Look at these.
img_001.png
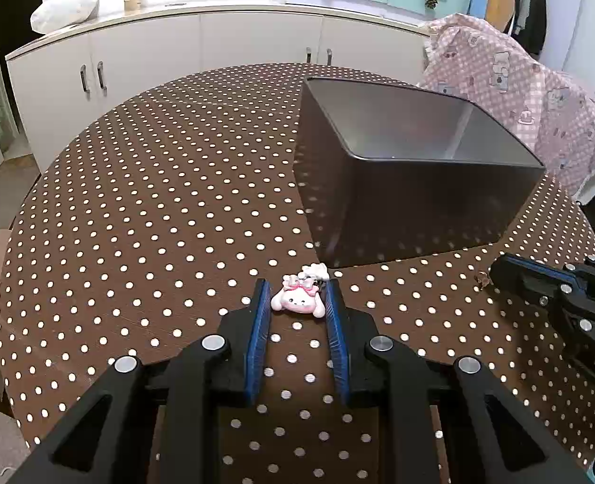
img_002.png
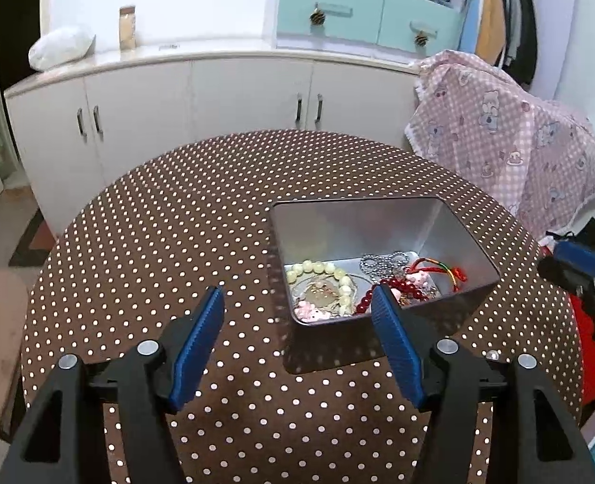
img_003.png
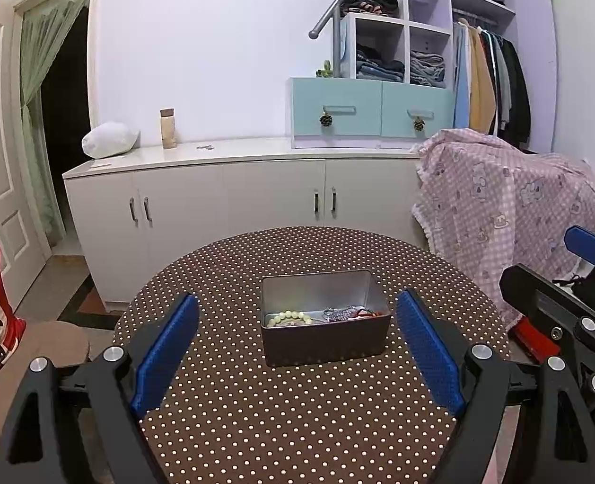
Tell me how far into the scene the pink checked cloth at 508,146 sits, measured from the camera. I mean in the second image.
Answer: about 62.6 cm
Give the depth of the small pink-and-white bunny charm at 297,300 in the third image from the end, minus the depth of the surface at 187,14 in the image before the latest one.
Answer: -76.7 cm
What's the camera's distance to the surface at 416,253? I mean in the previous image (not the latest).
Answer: about 25.3 cm
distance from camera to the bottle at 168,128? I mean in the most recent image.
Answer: about 122.7 cm
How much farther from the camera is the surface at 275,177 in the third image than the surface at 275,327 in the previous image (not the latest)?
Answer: 87.2 cm
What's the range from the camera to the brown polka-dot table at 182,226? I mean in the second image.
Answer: about 25.8 cm
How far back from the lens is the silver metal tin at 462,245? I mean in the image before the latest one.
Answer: about 19.6 cm
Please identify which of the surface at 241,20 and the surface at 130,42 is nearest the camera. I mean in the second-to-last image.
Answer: the surface at 130,42
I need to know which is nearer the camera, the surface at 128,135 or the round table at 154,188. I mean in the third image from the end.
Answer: the round table at 154,188
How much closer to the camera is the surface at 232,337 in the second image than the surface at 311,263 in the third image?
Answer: 32.3 cm
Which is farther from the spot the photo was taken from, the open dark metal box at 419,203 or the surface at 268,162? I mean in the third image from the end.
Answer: the surface at 268,162
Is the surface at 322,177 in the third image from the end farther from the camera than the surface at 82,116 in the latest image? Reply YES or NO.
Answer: NO
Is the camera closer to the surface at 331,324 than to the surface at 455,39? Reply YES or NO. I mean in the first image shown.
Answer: YES
